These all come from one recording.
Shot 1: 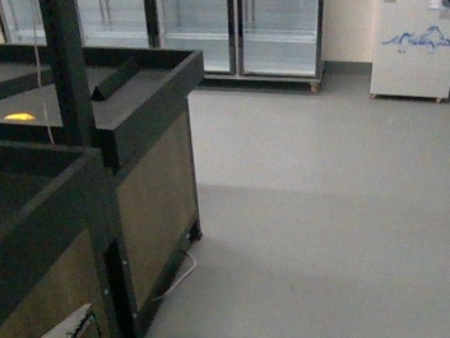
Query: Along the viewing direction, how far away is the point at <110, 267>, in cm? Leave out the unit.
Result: 105.0
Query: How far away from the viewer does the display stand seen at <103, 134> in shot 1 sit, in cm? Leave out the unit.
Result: 99.2
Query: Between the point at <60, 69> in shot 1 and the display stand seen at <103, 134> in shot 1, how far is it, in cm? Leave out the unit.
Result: 14.0
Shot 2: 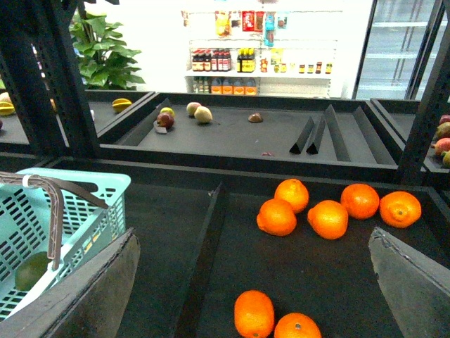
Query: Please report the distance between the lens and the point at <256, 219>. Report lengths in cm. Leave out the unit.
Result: 75.5
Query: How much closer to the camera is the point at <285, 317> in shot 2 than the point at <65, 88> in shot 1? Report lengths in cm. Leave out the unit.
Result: 46.6
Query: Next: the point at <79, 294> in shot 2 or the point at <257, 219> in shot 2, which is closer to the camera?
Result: point at <79, 294> in shot 2
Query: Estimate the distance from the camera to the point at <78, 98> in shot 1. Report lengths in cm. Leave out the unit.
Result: 95.6
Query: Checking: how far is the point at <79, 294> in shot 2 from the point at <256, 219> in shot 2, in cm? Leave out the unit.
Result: 70.3
